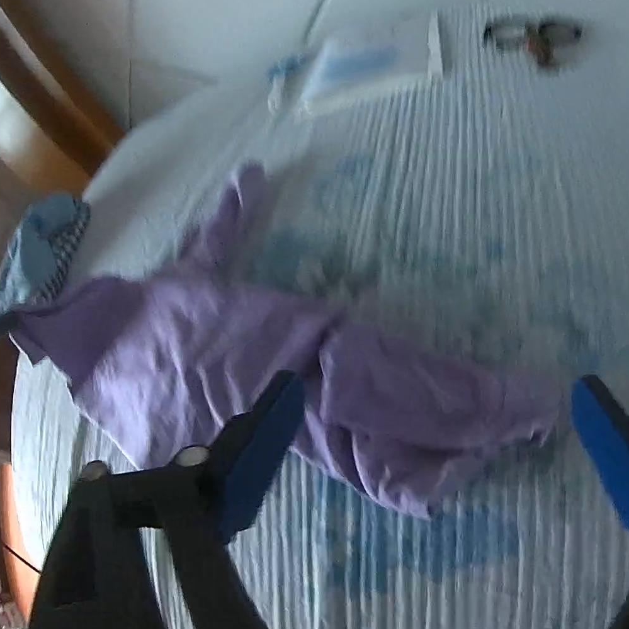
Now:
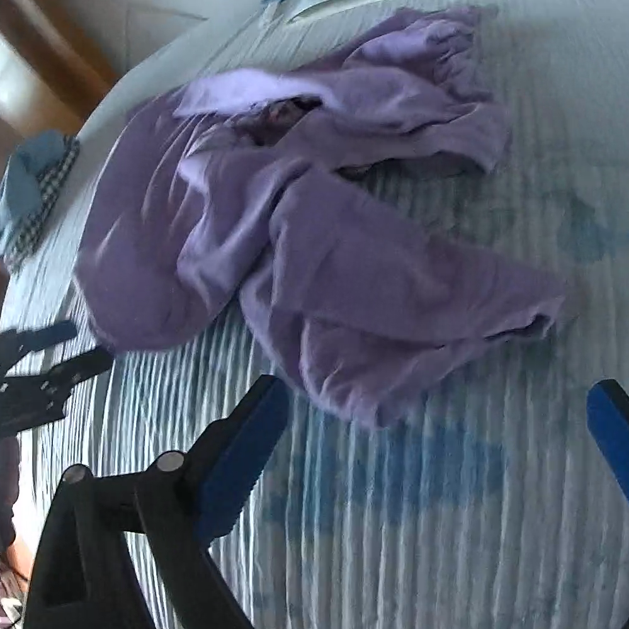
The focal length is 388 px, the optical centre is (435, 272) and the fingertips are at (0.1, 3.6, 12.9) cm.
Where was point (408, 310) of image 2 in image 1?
[439, 428]
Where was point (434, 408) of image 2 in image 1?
[464, 498]
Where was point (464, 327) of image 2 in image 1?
[484, 435]
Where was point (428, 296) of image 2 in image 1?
[454, 417]
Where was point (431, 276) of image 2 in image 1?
[456, 400]
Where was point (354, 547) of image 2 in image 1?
[405, 601]
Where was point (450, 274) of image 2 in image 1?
[470, 393]
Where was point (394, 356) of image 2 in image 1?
[431, 463]
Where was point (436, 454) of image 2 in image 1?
[466, 531]
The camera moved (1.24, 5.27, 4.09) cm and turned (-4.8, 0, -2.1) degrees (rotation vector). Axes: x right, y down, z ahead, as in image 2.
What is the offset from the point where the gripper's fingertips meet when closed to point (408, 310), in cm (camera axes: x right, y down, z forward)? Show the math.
Match in image 1: (439, 428)
Lens distortion: too large to triangulate
Depth by eye ~ 17.1 cm
Right of the camera = (x - centre x) * depth / focal length = (408 - 435) * 17.1 / 388 = -1.2 cm
Down from the camera = (y - centre y) * depth / focal length = (310 - 272) * 17.1 / 388 = 1.7 cm
Offset = (right, down, depth) - fingertips = (-1.2, 1.7, 17.1) - (0.1, 3.6, 12.9) = (-1.3, -1.9, 4.2) cm
If I closed now, would that point be between the fingertips? no
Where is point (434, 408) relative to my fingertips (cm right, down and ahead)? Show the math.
Match in image 1: (464, 498)
Lens distortion: too large to triangulate
Depth by eye ~ 16.4 cm
Right of the camera ~ 0.0 cm
Down from the camera ~ 6.0 cm
Offset = (right, down, depth) - fingertips = (0.0, 6.0, 16.4) - (0.1, 3.6, 12.9) = (-0.1, 2.4, 3.5) cm
If I closed now, would that point be between the fingertips? no
